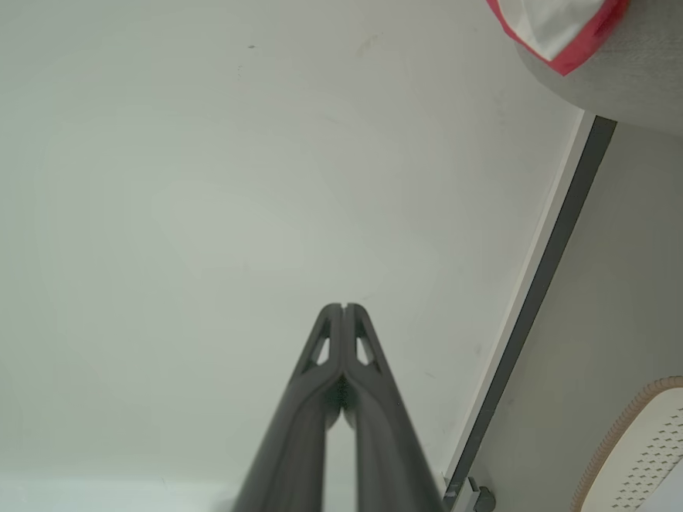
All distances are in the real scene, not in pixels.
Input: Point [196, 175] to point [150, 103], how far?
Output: Somewhere around 118mm.
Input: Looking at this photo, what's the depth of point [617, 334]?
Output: Roughly 585mm.
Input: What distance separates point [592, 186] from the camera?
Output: About 675mm.
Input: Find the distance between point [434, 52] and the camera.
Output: 576mm or so.
